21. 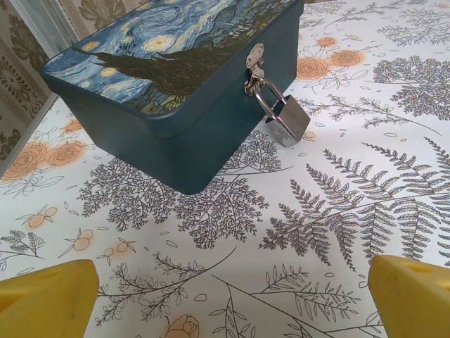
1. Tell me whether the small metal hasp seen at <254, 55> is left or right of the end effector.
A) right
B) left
A) right
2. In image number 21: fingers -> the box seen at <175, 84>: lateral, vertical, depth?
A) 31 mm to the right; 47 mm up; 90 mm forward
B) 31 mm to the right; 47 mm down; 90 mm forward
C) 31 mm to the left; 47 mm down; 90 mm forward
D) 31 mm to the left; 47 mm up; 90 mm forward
D) 31 mm to the left; 47 mm up; 90 mm forward
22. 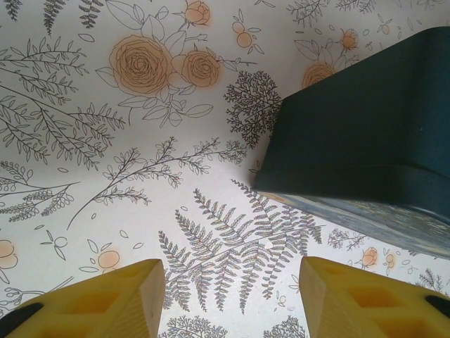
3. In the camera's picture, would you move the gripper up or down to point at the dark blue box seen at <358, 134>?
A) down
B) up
B) up
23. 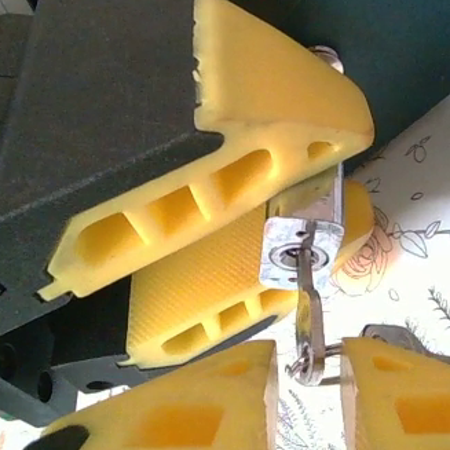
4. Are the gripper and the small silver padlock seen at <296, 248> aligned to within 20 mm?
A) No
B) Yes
B) Yes
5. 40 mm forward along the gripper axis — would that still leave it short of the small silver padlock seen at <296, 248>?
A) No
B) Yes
A) No
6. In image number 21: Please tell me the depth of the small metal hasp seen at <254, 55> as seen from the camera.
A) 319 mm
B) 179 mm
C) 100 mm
B) 179 mm
